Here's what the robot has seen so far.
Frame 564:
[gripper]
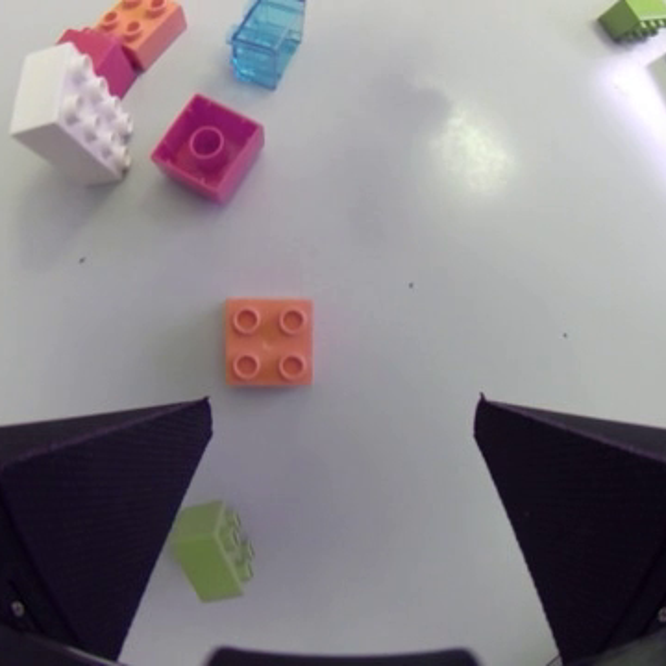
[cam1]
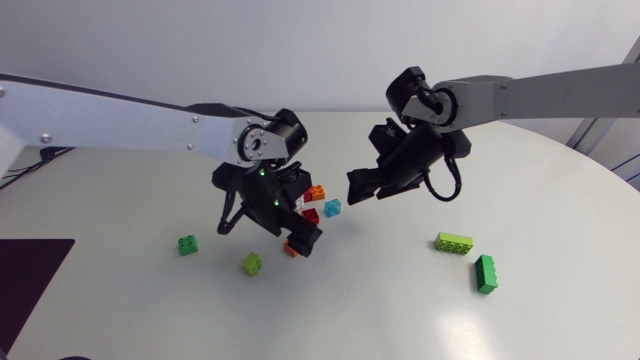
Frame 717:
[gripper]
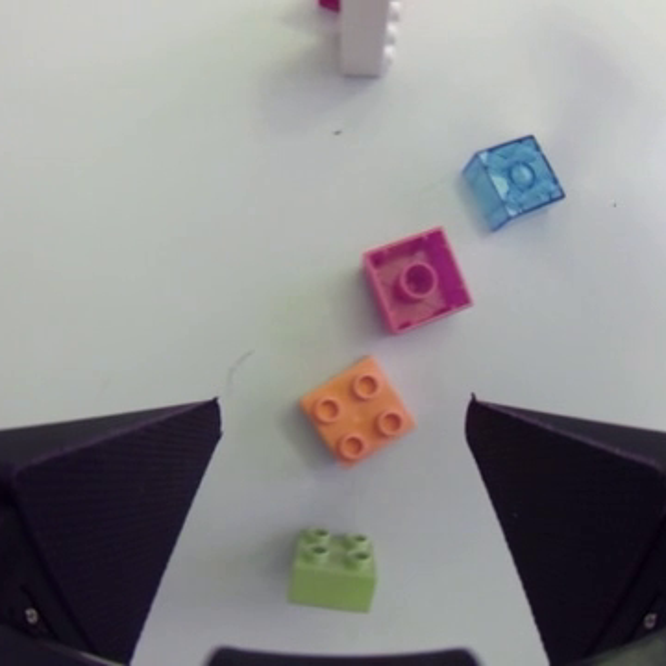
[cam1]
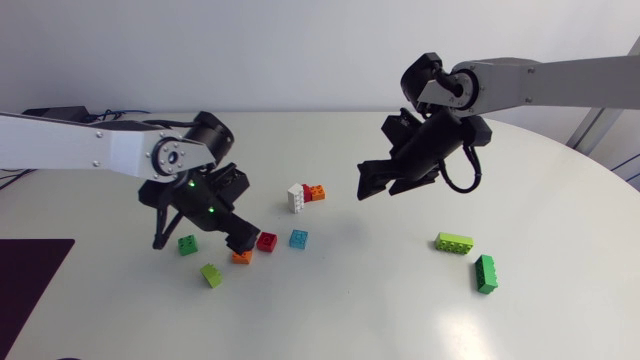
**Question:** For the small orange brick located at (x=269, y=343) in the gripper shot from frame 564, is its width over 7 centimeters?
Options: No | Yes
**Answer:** No

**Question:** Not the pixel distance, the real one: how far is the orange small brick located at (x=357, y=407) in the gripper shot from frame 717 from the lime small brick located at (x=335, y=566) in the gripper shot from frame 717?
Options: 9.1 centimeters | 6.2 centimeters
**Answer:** 6.2 centimeters

